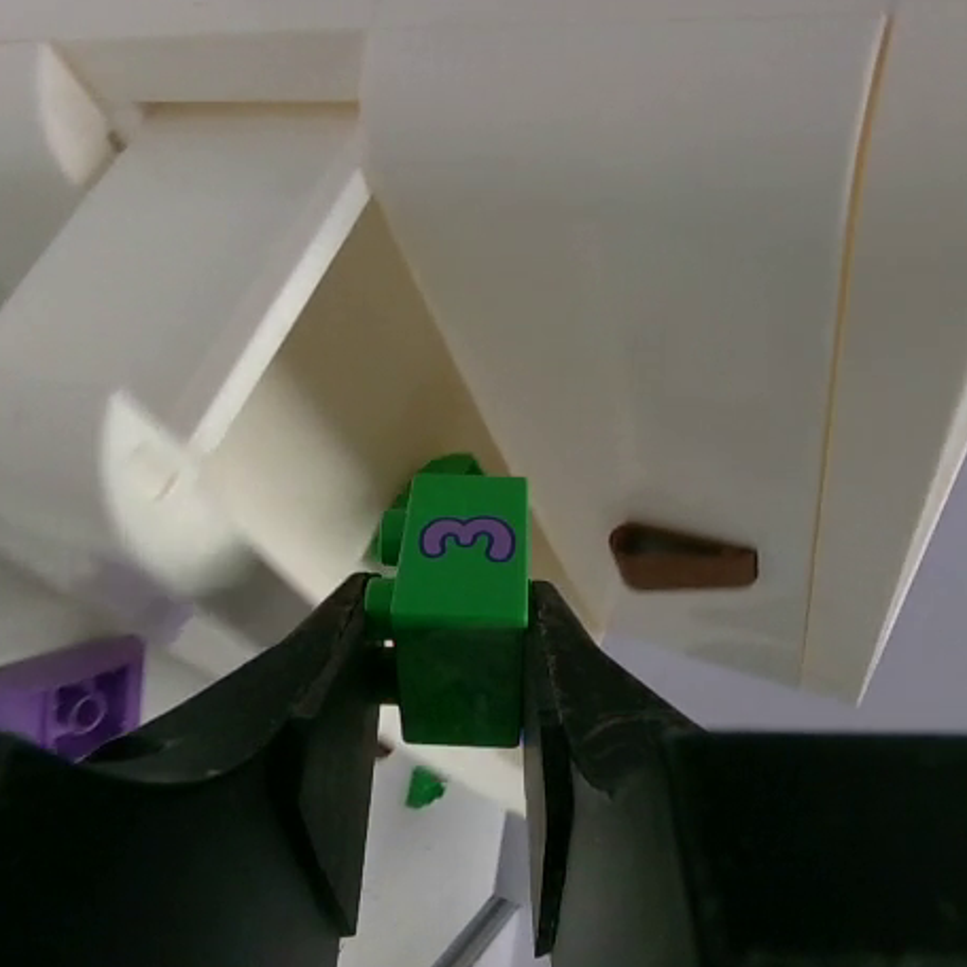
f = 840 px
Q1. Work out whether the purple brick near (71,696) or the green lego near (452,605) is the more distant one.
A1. purple brick

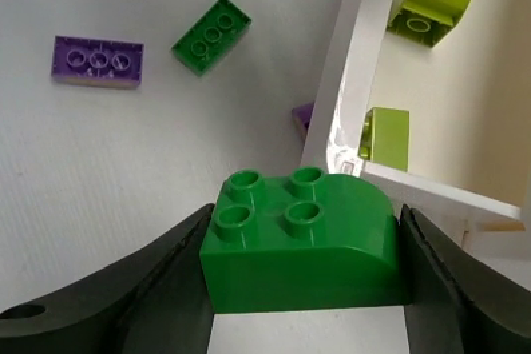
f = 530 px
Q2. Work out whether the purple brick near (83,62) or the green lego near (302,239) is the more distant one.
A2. purple brick

